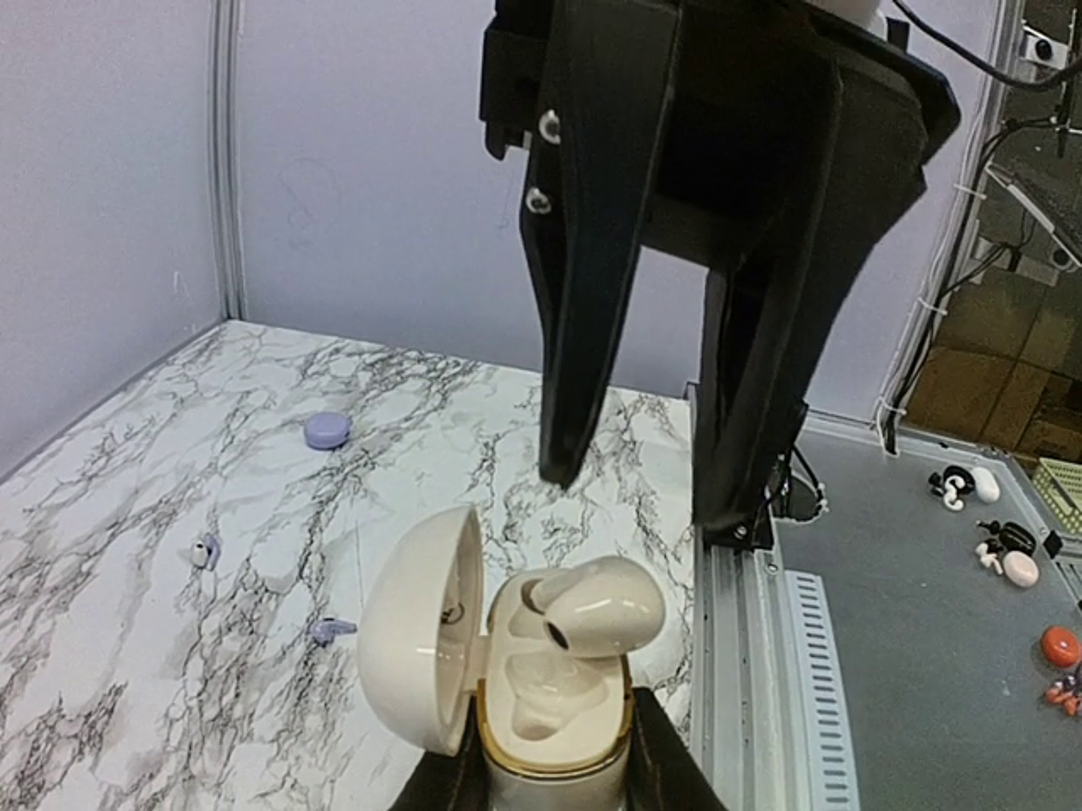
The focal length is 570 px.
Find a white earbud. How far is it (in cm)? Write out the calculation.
Position in the image: (602, 607)
Endpoints: (546, 630), (658, 589)
Span in the image = sqrt((658 - 546)^2 + (630 - 589)^2) = 119 px
Real span ≈ 1.8 cm
Depth = focal length * real span / span in the image = 570 * 1.8 / 119 = 8.6 cm
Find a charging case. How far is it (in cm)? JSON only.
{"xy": [553, 710], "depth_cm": 7.5}
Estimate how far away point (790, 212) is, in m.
0.085
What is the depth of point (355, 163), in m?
0.698
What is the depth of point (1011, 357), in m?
2.119
